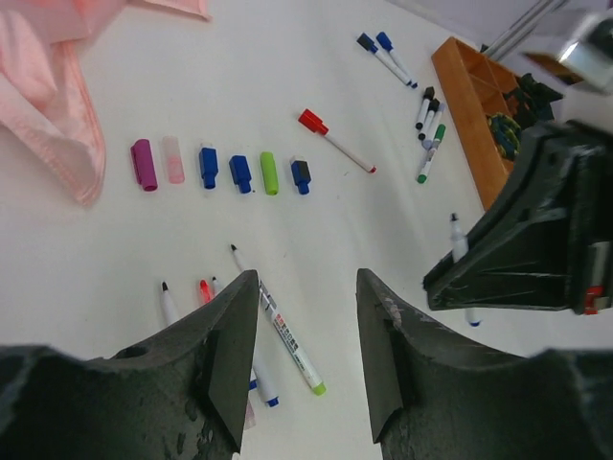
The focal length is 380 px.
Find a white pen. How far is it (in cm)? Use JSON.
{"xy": [266, 302], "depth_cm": 29.2}
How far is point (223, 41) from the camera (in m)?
0.41
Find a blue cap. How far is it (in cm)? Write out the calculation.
Location: (209, 170)
Endpoints: (207, 147), (211, 189)
Size in the image = √((211 − 207)² + (189 − 147)²) = 42 px
Real size ≈ 3.7 cm
Distance = focal length × real size ÷ size in the image = 380 × 3.7 ÷ 42 = 33.5 cm
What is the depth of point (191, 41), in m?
0.38
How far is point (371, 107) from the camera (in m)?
0.50
